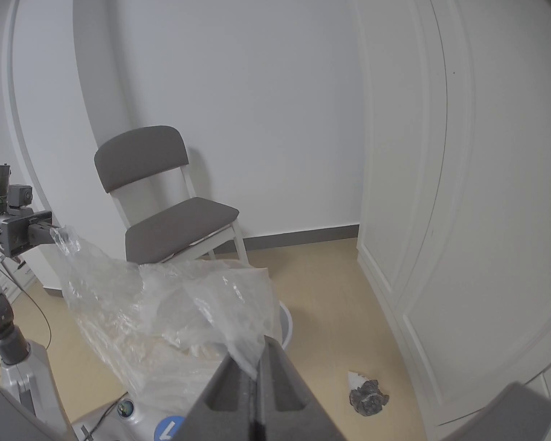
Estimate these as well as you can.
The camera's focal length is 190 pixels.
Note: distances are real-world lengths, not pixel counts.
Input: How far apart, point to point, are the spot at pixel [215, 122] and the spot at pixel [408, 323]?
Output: Around 109.5 cm
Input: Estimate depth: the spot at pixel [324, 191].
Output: Around 100.0 cm
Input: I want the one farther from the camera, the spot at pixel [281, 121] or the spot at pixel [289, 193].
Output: The spot at pixel [289, 193]
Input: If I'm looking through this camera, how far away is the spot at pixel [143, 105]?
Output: Around 72.3 cm
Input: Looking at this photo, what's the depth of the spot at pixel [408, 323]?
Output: Around 47.2 cm
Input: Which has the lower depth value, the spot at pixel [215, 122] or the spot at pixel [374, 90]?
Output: The spot at pixel [374, 90]
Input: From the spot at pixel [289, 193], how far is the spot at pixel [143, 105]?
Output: Around 88.8 cm
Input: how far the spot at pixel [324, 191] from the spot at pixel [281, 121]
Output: Around 41.8 cm
